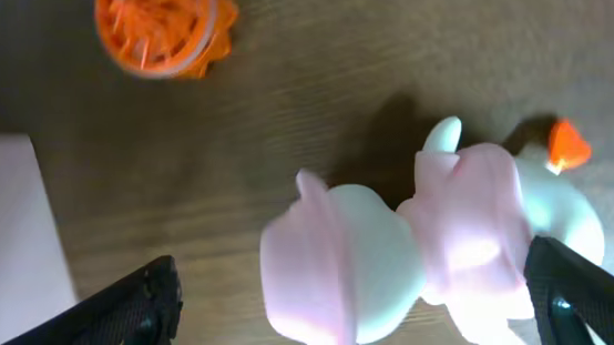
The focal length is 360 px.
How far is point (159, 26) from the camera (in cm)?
13.6
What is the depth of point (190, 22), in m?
0.137
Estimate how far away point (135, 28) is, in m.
0.138
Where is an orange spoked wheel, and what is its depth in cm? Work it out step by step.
Location: (164, 7)
Edges: (95, 12), (236, 12)
Size in the image = 236 - 95 = 141 px
Physical size ≈ 5.5 cm
Depth = focal length * physical size / size in the image = 360 * 5.5 / 141 = 14.0 cm
